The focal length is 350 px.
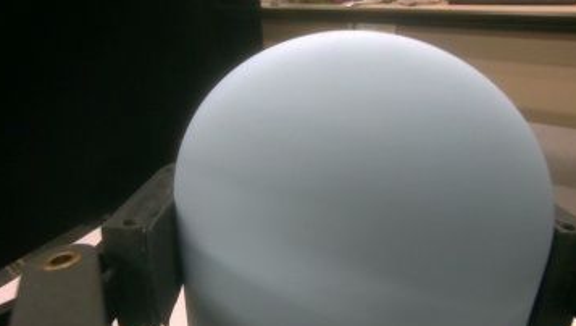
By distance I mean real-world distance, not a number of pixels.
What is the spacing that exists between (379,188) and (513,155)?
2.7cm

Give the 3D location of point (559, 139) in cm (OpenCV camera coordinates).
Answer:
(147.8, -12.8, 186.6)

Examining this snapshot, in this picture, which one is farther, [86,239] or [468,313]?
[86,239]

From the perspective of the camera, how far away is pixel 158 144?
1.39 meters

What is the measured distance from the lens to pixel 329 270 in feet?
0.21

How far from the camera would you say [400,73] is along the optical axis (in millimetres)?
65

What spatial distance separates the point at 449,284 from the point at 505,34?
5.065 ft

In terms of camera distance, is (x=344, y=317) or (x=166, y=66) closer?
(x=344, y=317)

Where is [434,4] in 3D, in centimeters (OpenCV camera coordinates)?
(59.1, -63.9, 137.7)

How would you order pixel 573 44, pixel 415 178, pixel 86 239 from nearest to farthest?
1. pixel 415 178
2. pixel 86 239
3. pixel 573 44

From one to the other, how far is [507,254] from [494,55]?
155.7cm

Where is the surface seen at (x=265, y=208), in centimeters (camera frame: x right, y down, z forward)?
(-0.4, 0.9, 6.5)

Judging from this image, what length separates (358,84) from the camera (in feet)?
0.21

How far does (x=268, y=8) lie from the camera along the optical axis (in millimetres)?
1286

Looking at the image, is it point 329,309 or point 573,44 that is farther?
point 573,44

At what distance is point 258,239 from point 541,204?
0.05 m

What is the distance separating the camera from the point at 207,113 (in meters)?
0.07

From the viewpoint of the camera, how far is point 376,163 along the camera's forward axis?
6.1 cm

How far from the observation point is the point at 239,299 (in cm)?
7.0

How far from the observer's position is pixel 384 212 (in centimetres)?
6.1

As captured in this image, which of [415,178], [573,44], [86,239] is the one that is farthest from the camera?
[573,44]

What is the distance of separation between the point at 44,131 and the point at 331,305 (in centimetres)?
120.1

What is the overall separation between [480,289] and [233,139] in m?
0.05
